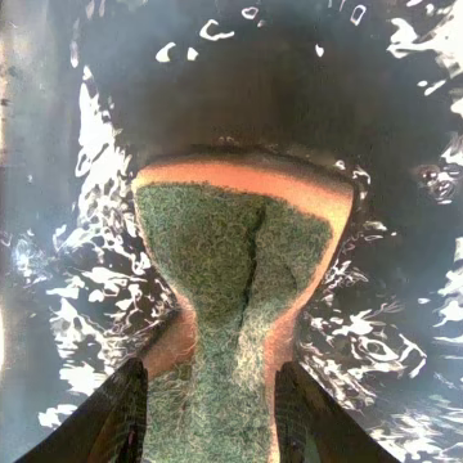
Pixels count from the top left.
on the wrist cam picture how far up or down is the sponge from where the fingers aim
I need it in centimeters.
=> 3.4 up
How much left-right adjustment before the fingers are lined up with the sponge in centimeters?
=> 0.8 to the right
The sponge is how far from the camera in centimeters?
=> 9.5
